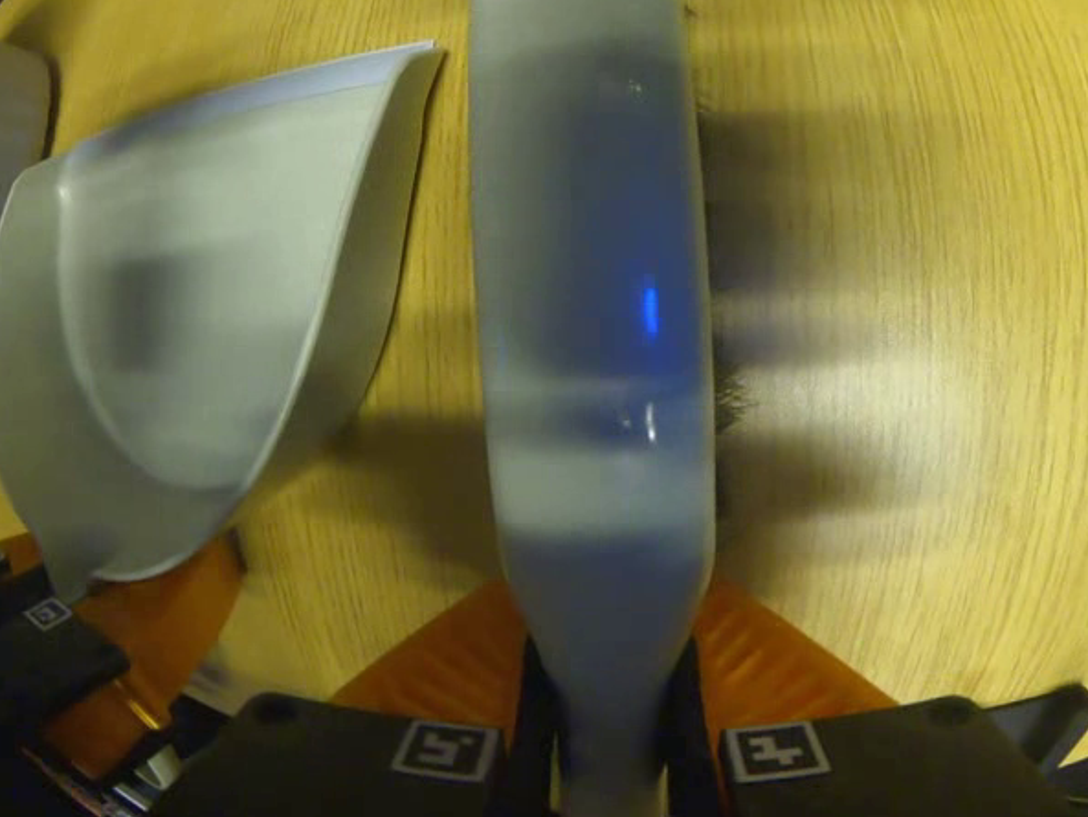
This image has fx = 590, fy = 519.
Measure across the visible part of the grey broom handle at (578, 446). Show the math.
Physical span ~ 3.4 cm
Edge pixels: (487, 453), (714, 438)
Span in the image = sqrt((714 - 487)**2 + (453 - 438)**2) = 227 px
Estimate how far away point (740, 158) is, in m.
0.122
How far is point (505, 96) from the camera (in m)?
0.078
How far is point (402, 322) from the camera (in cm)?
14.1
